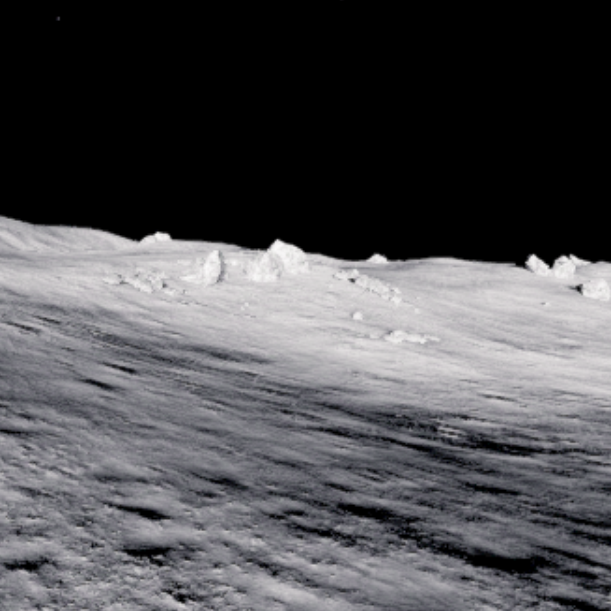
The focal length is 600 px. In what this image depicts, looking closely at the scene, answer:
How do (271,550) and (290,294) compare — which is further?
(290,294)

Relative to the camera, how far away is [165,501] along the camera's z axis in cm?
904

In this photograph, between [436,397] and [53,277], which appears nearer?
[436,397]

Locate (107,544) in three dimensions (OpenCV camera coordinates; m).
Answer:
(-2.34, 2.72, 7.50)

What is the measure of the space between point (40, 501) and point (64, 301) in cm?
2306

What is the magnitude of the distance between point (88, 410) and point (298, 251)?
112 feet

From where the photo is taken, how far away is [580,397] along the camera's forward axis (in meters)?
30.8

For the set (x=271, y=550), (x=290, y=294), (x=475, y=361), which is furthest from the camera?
(x=290, y=294)

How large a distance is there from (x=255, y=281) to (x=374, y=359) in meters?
14.4

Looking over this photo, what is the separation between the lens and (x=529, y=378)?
3373cm

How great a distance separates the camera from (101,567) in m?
7.01

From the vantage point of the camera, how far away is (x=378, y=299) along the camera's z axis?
44.2 meters

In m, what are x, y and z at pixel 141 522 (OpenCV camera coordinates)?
(-2.15, 2.71, 8.25)

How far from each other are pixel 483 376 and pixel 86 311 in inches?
796

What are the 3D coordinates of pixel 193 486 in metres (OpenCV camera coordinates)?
(-1.77, 2.71, 9.86)

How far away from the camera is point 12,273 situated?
33.0 m

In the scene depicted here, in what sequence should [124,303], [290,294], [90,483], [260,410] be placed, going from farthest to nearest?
1. [290,294]
2. [124,303]
3. [260,410]
4. [90,483]

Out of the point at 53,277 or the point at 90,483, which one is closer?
the point at 90,483

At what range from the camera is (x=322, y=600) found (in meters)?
7.39

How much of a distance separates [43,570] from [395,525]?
5.50 metres

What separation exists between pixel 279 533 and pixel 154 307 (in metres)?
26.1

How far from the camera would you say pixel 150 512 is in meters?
8.58

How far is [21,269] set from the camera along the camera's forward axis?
1367 inches
